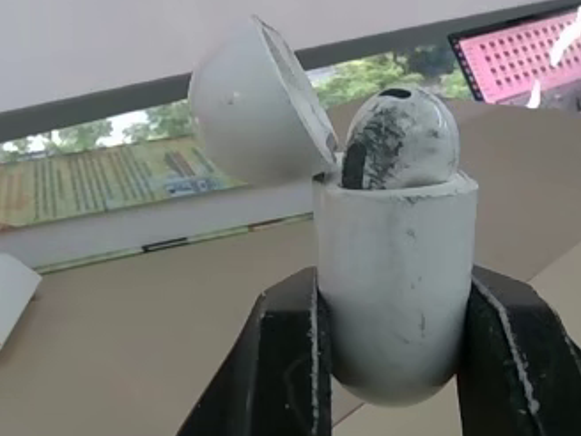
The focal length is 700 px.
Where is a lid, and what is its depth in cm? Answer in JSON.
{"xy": [264, 126], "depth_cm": 7.8}
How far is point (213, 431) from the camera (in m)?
0.063
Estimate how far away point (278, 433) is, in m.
0.062
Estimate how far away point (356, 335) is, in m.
0.080
